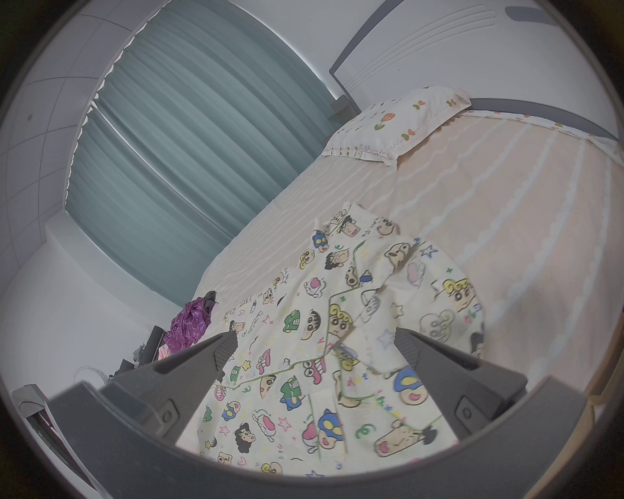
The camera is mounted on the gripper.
Range to the spot at pixel <432, 129>?
357 millimetres.

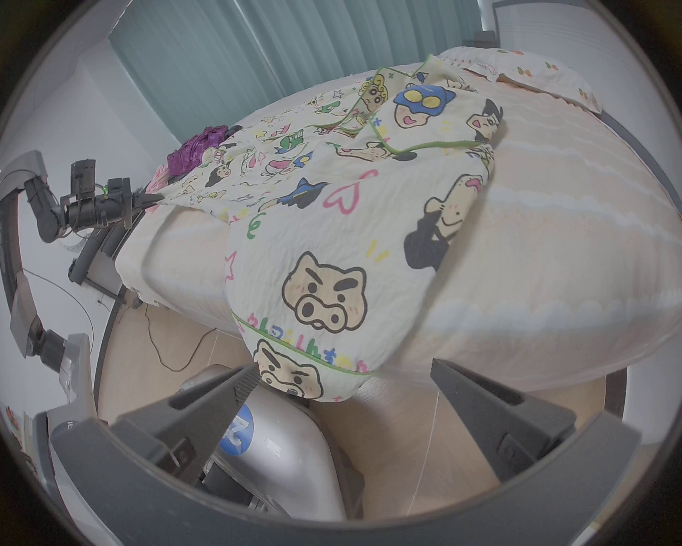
Range to the spot at pixel <345, 145>?
144 millimetres.

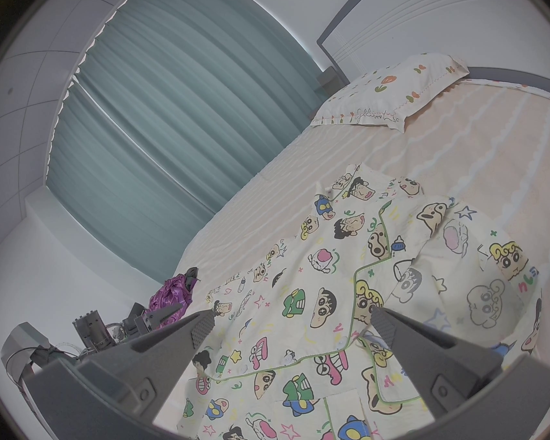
Range to the spot at pixel <201, 126>?
1303 millimetres.

